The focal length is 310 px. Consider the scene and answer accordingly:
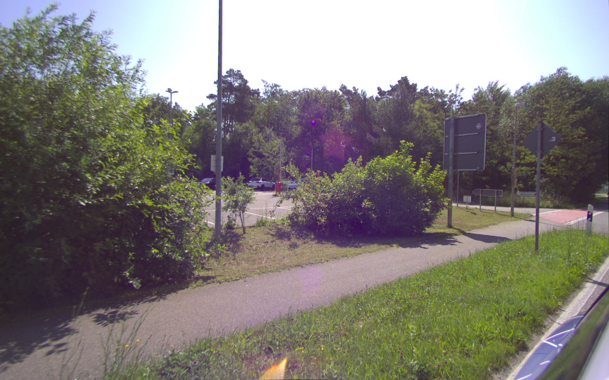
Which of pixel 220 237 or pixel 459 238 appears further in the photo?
pixel 459 238

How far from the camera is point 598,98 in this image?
104 ft

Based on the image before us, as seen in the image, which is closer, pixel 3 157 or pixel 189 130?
pixel 3 157

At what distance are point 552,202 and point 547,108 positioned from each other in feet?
51.1

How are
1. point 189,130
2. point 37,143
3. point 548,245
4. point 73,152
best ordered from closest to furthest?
point 37,143
point 73,152
point 548,245
point 189,130

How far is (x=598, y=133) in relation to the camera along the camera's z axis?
33384mm

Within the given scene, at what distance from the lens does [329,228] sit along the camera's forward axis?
10953 mm

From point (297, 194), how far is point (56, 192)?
8.02 metres

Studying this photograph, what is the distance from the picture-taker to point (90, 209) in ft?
14.9

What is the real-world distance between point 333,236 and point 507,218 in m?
11.8

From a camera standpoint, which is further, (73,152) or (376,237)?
(376,237)

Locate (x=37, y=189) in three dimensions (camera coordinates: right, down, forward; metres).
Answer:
(-3.64, 0.04, 4.36)

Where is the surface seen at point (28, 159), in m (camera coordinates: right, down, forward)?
(-3.34, -0.32, 3.87)

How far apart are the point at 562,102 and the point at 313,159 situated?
26.1 meters

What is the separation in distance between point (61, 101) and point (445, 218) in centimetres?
1505

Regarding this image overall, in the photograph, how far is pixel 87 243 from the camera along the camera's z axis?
467cm

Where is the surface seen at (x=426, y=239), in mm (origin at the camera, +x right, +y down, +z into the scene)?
(3959, 1621, 9893)

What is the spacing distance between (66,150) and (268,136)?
47.5m

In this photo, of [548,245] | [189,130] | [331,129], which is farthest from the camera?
[189,130]

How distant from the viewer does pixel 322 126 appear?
39.9m

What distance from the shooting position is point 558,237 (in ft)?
28.3

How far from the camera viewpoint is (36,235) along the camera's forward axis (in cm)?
434

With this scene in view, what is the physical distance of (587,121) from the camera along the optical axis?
3339 centimetres
